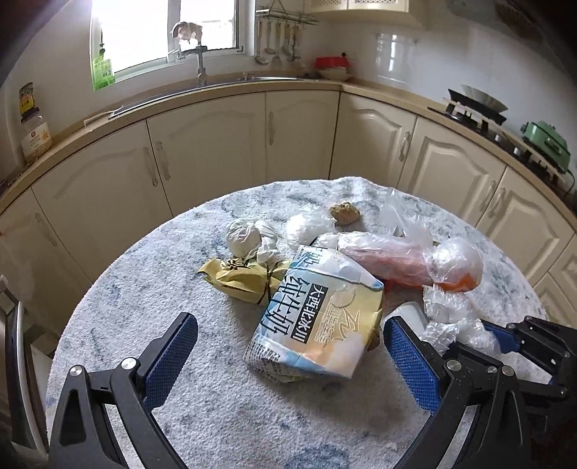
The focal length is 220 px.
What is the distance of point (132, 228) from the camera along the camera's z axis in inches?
24.98

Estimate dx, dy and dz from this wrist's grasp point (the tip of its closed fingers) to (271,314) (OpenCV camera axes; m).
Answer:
(-0.010, -0.002, -0.011)

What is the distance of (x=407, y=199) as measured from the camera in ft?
0.881

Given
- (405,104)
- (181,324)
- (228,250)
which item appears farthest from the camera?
(405,104)

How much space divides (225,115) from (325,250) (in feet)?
2.294

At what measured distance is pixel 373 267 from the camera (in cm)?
16.2

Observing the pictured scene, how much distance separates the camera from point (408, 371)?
0.263ft

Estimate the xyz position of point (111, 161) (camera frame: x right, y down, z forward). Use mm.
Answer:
(-513, -263, 460)

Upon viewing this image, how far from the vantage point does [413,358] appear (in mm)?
78

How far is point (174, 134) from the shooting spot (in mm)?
554

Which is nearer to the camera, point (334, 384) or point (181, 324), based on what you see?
point (181, 324)

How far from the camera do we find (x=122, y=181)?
20.57 inches

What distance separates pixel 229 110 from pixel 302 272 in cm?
71.5

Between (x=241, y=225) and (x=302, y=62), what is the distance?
1512 millimetres

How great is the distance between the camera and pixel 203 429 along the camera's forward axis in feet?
0.317

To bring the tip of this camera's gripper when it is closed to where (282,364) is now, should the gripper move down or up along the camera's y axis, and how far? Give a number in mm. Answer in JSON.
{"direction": "down", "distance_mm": 21}

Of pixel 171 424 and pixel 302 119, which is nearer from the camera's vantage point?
pixel 171 424

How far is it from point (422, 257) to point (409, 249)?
12mm

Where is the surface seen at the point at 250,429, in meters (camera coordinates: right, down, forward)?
(-0.023, 0.101, 0.100)

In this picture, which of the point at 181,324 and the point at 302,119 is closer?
the point at 181,324

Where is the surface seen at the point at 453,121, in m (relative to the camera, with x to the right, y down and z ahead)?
(0.581, -0.474, 0.552)

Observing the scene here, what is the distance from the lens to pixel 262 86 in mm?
623

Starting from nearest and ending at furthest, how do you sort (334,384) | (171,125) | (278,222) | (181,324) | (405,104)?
(181,324)
(334,384)
(278,222)
(171,125)
(405,104)

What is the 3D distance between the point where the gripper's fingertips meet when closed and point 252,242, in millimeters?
65

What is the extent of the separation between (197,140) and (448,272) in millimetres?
737

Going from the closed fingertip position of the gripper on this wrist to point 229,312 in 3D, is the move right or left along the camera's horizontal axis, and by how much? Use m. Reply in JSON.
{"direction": "left", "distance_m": 0.043}

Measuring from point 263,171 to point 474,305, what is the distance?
86.1 cm
